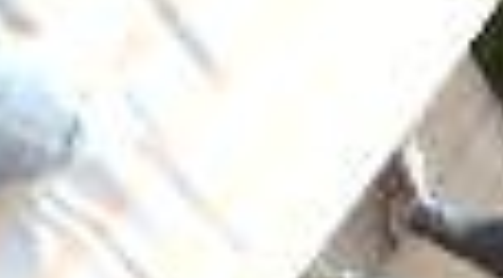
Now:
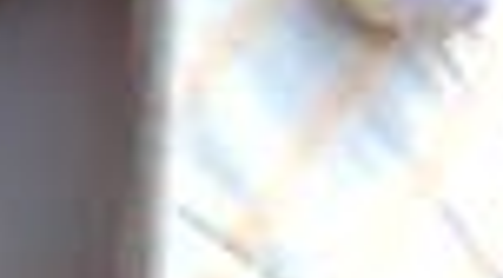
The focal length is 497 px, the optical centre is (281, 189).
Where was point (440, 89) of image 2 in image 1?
out of view
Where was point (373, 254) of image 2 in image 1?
out of view
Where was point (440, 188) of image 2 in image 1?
out of view
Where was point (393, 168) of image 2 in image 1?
out of view
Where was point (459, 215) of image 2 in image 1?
out of view
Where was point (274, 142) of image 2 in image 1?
out of view
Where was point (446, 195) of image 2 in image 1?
out of view
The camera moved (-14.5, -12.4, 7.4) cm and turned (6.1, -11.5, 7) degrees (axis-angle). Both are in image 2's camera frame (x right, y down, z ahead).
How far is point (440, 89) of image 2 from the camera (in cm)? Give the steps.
Same point in image 1: out of view, so can't triangulate
Depth by eye: about 27.9 cm
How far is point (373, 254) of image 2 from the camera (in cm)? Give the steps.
Same point in image 1: out of view, so can't triangulate
Depth by eye: about 26.7 cm
